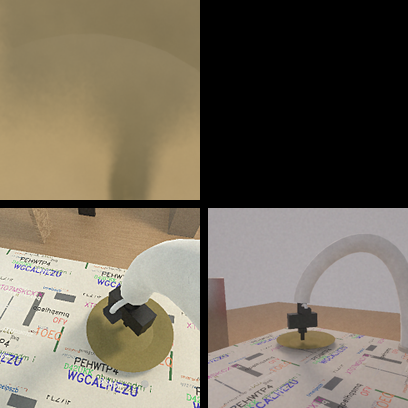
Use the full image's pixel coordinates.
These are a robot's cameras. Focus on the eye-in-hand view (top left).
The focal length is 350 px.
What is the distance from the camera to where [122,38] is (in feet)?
0.462

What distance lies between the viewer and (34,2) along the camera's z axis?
0.137m

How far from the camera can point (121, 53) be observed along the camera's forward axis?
142 mm

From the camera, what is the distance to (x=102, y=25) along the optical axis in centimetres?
14.0

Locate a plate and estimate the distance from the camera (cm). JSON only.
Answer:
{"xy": [106, 98], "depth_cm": 14.3}

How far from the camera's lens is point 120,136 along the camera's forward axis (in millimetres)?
145

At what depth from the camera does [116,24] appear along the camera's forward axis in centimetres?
13.9

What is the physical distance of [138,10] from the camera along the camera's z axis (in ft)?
0.447
